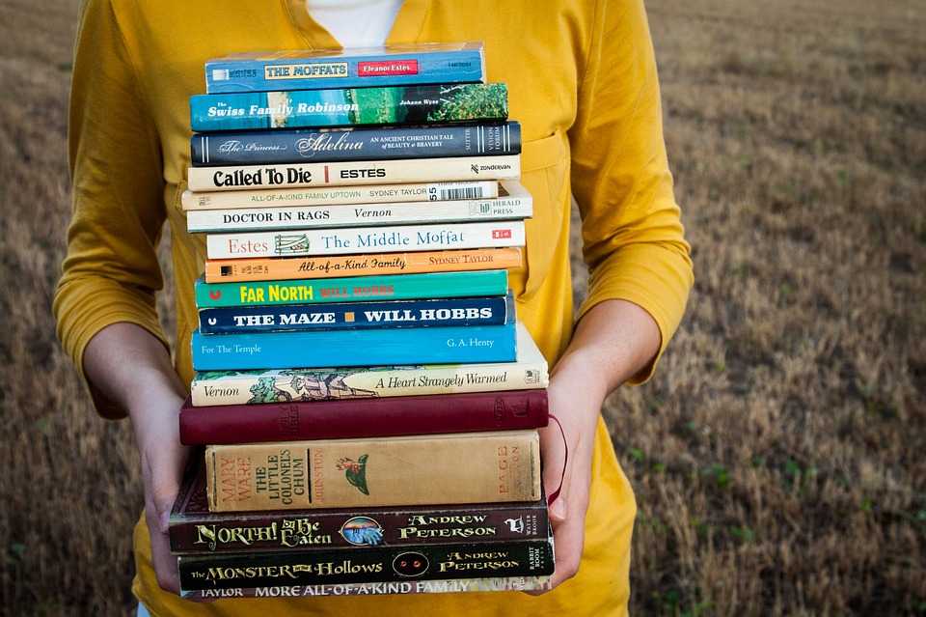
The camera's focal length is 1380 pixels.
* **viewer distance to the maroon leather book located at (365, 417):** 77.3 cm.
* **distance camera to the spot at (389, 79):** 74.9 cm.
* **distance camera to the spot at (174, 64):** 85.6 cm.
